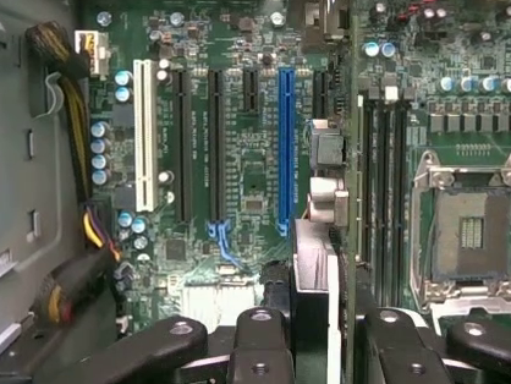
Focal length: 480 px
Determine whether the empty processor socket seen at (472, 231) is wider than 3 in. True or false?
false
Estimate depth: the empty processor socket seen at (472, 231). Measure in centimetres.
Its depth is about 29.9 cm.
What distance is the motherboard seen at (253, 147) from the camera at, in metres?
Around 0.287 m.
